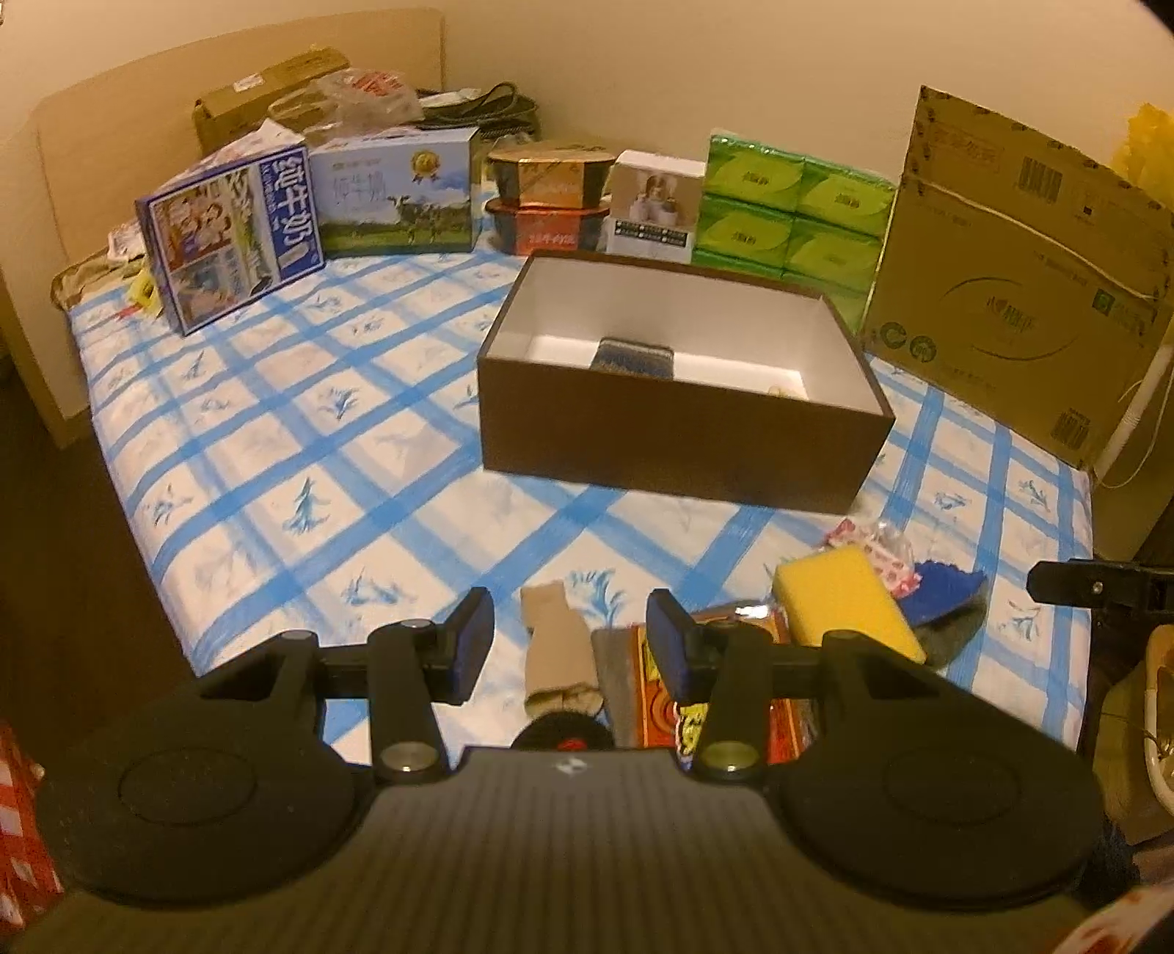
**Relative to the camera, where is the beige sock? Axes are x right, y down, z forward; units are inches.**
(-0.3, 5.0, 13.1)

